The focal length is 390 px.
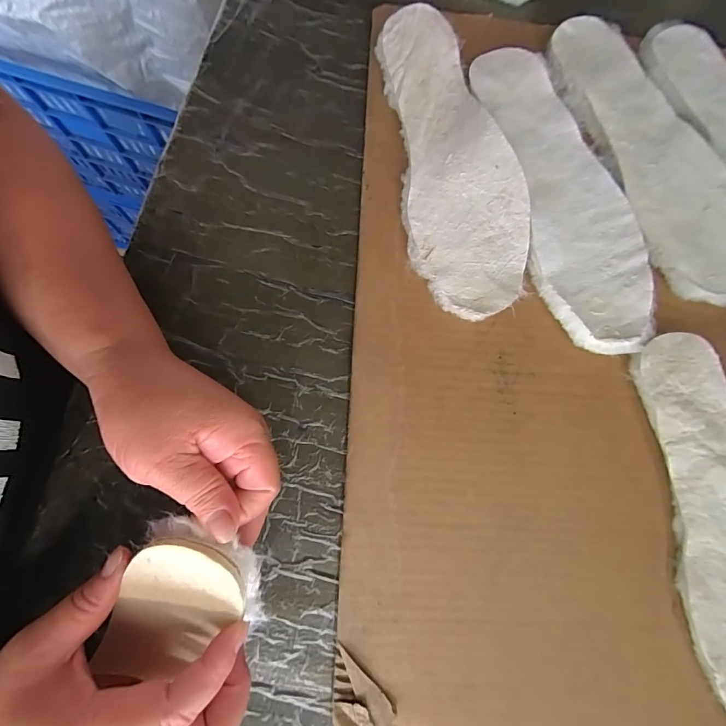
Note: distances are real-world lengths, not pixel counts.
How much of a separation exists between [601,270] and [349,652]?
1.109 ft

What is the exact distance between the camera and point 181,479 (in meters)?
0.19

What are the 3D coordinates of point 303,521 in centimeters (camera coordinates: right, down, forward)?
(-4.3, 11.5, 28.1)

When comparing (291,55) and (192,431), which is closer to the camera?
(192,431)

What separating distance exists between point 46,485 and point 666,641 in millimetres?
441

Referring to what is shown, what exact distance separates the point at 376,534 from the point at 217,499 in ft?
0.42

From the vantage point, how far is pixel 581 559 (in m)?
0.28

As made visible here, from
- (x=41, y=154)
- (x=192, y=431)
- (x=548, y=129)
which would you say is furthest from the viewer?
(x=548, y=129)

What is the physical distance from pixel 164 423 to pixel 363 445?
0.469 ft

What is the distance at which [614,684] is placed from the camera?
0.26 meters

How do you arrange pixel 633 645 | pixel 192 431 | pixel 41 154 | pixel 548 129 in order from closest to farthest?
pixel 192 431
pixel 41 154
pixel 633 645
pixel 548 129

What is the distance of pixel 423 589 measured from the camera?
27.2 cm

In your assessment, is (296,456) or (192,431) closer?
(192,431)

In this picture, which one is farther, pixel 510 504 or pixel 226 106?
pixel 226 106

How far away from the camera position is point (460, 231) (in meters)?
0.31

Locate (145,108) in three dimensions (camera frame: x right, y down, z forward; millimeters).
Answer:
(-308, -360, 547)

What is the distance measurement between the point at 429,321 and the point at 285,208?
154mm

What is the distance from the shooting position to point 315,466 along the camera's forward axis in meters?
0.29

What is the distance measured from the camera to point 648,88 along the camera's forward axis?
13.67 inches

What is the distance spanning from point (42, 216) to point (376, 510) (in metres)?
0.28

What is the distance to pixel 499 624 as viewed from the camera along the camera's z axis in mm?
270

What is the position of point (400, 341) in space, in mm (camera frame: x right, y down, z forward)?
(30, -17, 305)

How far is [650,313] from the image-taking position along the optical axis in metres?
0.31
